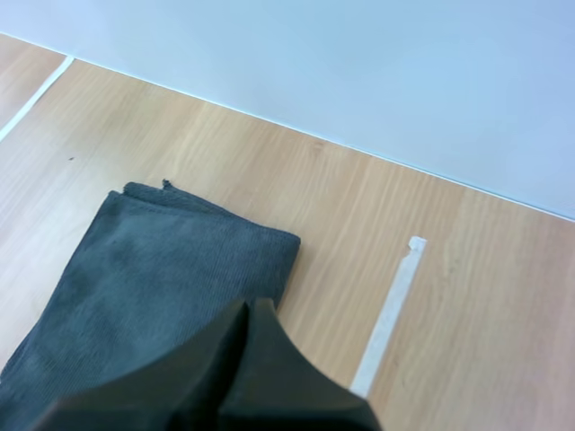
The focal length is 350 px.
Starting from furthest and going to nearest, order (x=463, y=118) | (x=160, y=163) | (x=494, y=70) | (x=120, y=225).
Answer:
(x=160, y=163) > (x=120, y=225) > (x=463, y=118) > (x=494, y=70)

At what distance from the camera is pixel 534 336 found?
0.775ft

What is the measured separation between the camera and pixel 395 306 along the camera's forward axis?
25.6cm

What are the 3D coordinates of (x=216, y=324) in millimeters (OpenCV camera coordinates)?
(-20, 29, 94)

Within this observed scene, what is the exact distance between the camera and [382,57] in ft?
0.692

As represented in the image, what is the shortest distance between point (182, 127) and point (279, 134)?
10.2 centimetres

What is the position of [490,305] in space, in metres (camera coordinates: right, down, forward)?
(0.143, 0.063, 0.248)

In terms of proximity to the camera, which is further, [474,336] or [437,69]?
[474,336]

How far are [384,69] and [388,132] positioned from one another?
6.4cm

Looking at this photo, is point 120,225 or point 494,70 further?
point 120,225

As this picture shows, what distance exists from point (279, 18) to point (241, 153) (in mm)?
134

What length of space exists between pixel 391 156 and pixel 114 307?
0.257 metres

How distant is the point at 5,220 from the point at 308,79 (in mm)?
319

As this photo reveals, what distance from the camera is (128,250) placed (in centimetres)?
28.2

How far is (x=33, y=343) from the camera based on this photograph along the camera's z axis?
260 millimetres

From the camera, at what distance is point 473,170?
0.878 ft

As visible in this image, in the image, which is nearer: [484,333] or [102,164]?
[484,333]

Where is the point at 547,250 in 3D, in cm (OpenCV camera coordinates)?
(19.1, 2.3, 25.7)

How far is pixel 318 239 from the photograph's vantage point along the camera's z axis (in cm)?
28.6

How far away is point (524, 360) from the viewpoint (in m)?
0.231

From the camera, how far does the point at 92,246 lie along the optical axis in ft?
0.953

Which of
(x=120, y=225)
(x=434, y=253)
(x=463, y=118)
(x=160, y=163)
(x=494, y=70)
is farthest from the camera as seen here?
(x=160, y=163)

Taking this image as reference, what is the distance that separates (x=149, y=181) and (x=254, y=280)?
0.493ft
